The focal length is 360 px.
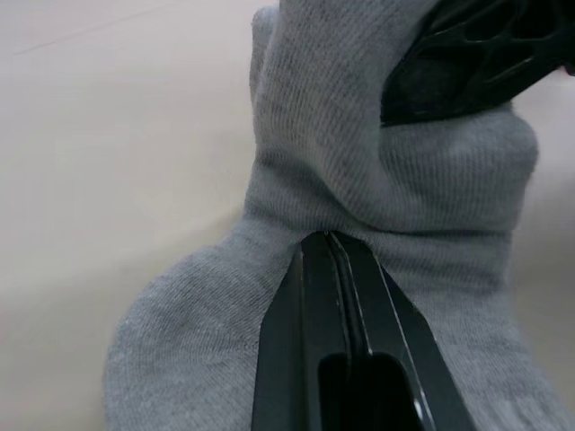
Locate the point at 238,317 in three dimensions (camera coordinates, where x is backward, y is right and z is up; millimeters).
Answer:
(-84, -11, -24)

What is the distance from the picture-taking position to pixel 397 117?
3.10 inches

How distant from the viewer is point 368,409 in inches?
2.33

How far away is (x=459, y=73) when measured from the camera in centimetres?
7.5

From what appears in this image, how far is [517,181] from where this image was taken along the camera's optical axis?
0.274 feet

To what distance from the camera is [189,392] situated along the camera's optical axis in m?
0.069

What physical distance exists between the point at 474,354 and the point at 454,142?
0.159ft

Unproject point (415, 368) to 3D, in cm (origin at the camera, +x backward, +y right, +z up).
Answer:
(-5.5, 2.0, -2.4)

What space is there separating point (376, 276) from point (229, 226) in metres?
0.054

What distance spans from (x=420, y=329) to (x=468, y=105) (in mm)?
51

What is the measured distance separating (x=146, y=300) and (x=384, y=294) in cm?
5.0

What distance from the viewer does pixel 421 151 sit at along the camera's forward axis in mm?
79

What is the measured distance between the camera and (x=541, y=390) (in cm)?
7.2

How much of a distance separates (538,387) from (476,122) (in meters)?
0.059

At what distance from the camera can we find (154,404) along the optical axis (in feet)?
0.213

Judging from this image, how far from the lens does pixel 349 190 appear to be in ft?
0.261

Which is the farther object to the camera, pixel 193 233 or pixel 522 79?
pixel 193 233

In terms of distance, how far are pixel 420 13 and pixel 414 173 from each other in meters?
0.032

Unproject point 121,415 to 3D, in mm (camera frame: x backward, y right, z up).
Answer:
(-63, -29, -36)

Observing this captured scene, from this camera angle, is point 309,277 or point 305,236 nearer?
point 309,277
